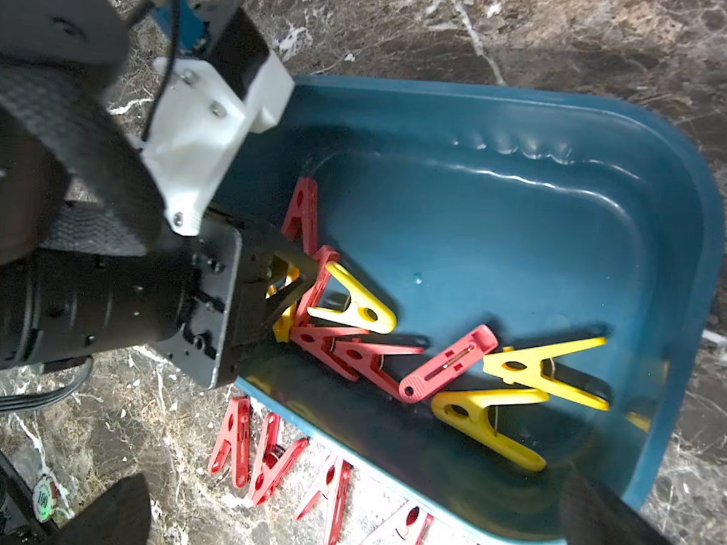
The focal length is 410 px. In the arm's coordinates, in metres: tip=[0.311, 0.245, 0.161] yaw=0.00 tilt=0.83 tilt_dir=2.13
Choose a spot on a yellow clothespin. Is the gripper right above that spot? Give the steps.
Yellow clothespin: at (462, 409)
Spot straight below the gripper: (485, 418)
Error right in the picture: about -0.014 m
Error up in the picture: about 0.003 m
Picture right, in the arm's axes = (cos(yaw), sin(yaw)) = (cos(0.00), sin(0.00)) = (1.000, 0.000)
Picture up, in the arm's axes = (-sin(yaw), cos(yaw)) = (0.000, 1.000)
Move = error right * picture right + error up * picture up = -0.014 * (1.000, 0.000) + 0.003 * (0.000, 1.000) = (-0.014, 0.003) m
Target = tip + move = (0.311, 0.245) + (-0.014, 0.003) = (0.297, 0.248) m
Distance to move = sqrt((-0.014)^2 + 0.003^2) = 0.014 m
Lined up (within 0.02 m)? 0.014 < 0.02, so yes
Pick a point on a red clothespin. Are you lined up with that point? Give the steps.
Red clothespin: at (474, 345)
Spot straight below the gripper: (485, 418)
Error right in the picture: about -0.003 m
Error up in the picture: about 0.034 m
Picture right, in the arm's axes = (cos(yaw), sin(yaw)) = (cos(0.00), sin(0.00)) = (1.000, 0.000)
Picture up, in the arm's axes = (-sin(yaw), cos(yaw)) = (0.000, 1.000)
Move = error right * picture right + error up * picture up = -0.003 * (1.000, 0.000) + 0.034 * (0.000, 1.000) = (-0.003, 0.034) m
Target = tip + move = (0.311, 0.245) + (-0.003, 0.034) = (0.308, 0.279) m
Distance to move = sqrt((-0.003)^2 + 0.034^2) = 0.034 m
Lined up (within 0.02 m)? 0.034 >= 0.02, so no
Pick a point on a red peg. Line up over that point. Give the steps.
Red peg: at (236, 425)
Spot straight below the gripper: (485, 418)
Error right in the picture: about -0.174 m
Error up in the picture: about -0.018 m
Picture right, in the arm's axes = (cos(yaw), sin(yaw)) = (cos(0.00), sin(0.00)) = (1.000, 0.000)
Picture up, in the arm's axes = (-sin(yaw), cos(yaw)) = (0.000, 1.000)
Move = error right * picture right + error up * picture up = -0.174 * (1.000, 0.000) + (-0.018) * (0.000, 1.000) = (-0.174, -0.018) m
Target = tip + move = (0.311, 0.245) + (-0.174, -0.018) = (0.137, 0.227) m
Distance to move = sqrt((-0.174)^2 + (-0.018)^2) = 0.175 m
Already lined up (within 0.02 m)? 0.175 >= 0.02, so no
